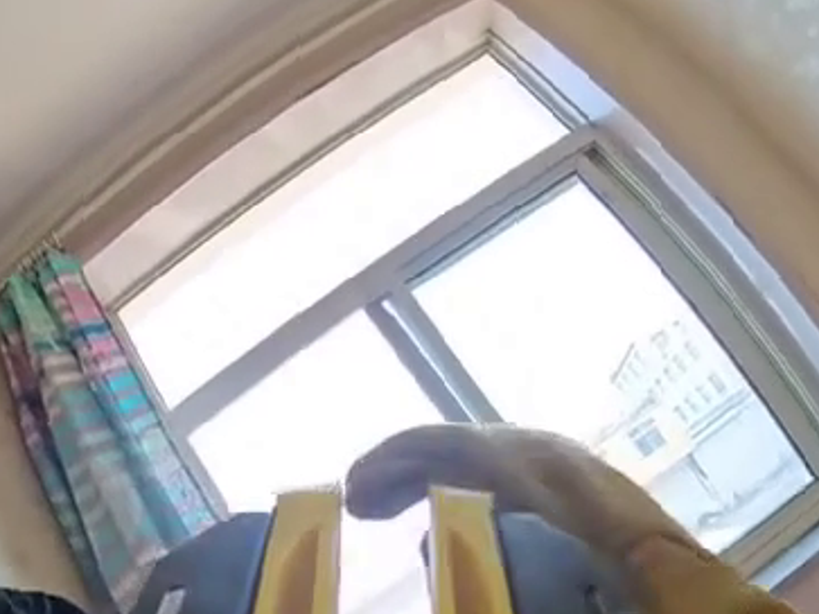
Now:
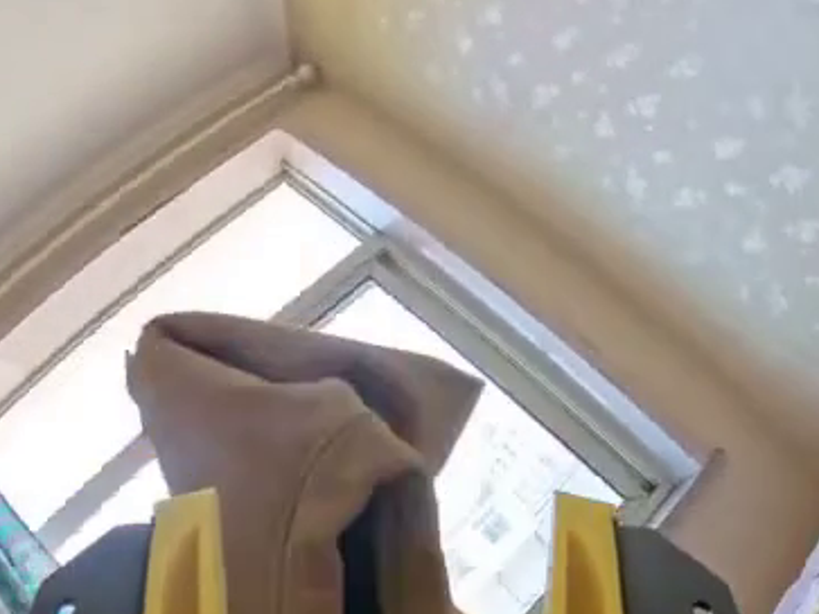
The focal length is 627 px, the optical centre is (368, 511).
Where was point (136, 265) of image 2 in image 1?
[314, 130]
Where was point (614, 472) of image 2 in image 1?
[810, 444]
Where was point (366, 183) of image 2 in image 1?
[581, 66]
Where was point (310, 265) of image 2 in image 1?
[505, 152]
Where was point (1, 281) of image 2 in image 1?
[164, 138]
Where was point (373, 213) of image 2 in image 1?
[586, 100]
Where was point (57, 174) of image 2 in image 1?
[231, 27]
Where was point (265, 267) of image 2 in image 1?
[457, 146]
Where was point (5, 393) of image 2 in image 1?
[159, 258]
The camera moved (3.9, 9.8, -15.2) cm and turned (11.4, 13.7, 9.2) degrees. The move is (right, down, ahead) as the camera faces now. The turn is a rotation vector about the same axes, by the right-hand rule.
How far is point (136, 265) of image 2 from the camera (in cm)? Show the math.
Same point in image 1: (314, 130)
Lens distortion: too large to triangulate
Depth by eye ≈ 209.1 cm
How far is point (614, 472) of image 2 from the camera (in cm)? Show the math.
Same point in image 1: (810, 444)
Lens distortion: too large to triangulate
Depth by eye ≈ 192.0 cm
